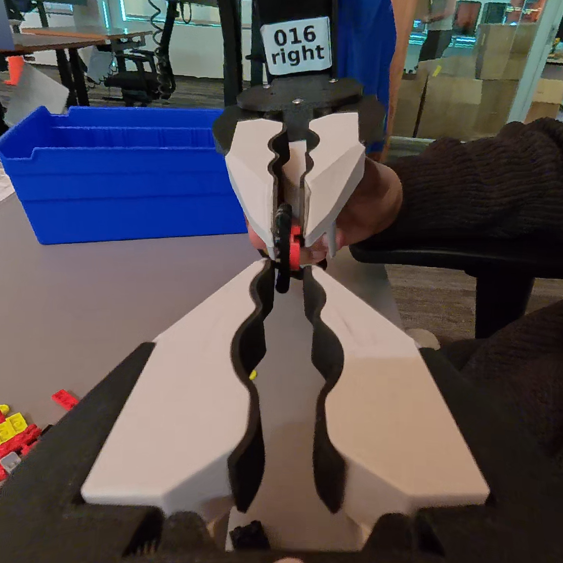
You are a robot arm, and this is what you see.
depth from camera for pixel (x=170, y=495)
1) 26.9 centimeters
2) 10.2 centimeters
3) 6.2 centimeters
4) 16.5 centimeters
3
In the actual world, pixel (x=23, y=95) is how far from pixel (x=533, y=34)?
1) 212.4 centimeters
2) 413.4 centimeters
2
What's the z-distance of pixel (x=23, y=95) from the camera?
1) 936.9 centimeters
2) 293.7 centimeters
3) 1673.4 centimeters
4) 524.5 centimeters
2
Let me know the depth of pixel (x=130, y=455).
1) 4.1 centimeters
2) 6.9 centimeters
2
